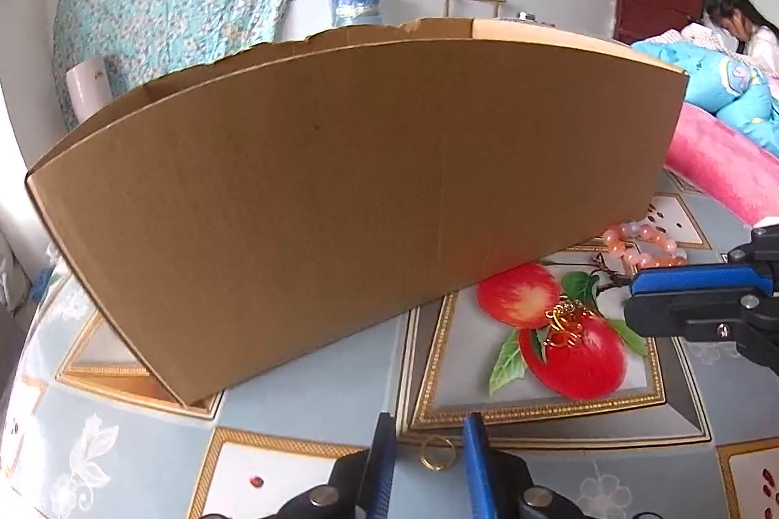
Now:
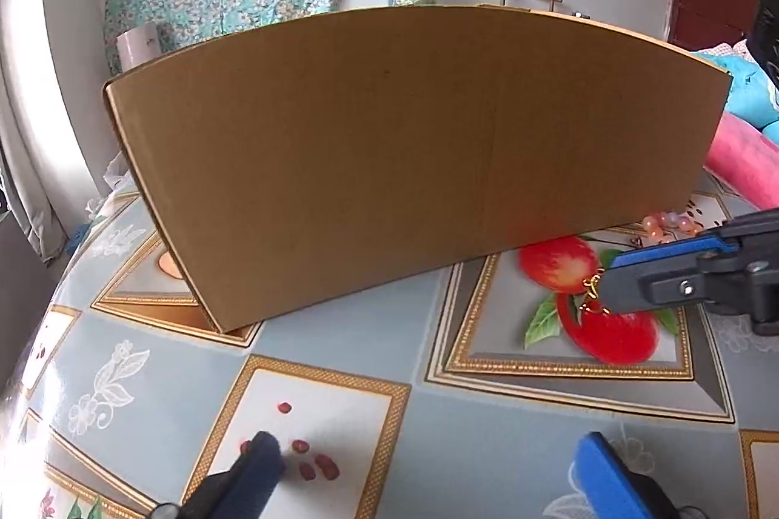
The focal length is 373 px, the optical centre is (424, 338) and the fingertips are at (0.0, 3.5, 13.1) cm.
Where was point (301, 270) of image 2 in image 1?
[255, 337]
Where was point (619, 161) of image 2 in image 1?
[576, 179]
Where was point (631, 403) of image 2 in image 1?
[603, 439]
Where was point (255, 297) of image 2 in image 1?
[212, 369]
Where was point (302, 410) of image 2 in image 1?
[274, 484]
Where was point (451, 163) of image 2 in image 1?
[398, 208]
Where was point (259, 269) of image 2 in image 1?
[212, 342]
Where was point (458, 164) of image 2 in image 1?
[406, 208]
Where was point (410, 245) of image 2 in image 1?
[364, 297]
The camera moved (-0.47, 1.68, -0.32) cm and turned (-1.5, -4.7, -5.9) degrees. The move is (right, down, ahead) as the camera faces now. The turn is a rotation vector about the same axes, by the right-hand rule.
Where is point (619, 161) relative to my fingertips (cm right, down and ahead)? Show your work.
Match in image 1: (576, 179)
Lens distortion: too large to triangulate
Depth ≈ 14.7 cm
Right of the camera ≈ 9.4 cm
Down from the camera ≈ -8.5 cm
From the fingertips = (right, down, depth) − fingertips = (9.4, -8.5, 14.7) − (0.0, 3.5, 13.1) = (9.4, -12.0, 1.6) cm
If I closed now, would that point be between the fingertips? no
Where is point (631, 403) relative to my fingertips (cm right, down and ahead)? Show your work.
Match in image 1: (603, 439)
Lens distortion: too large to triangulate
Depth ≈ 12.2 cm
Right of the camera ≈ 7.7 cm
Down from the camera ≈ 2.4 cm
From the fingertips = (right, down, depth) − fingertips = (7.7, 2.4, 12.2) − (0.0, 3.5, 13.1) = (7.7, -1.1, -0.9) cm
If I closed now, would that point be between the fingertips? no
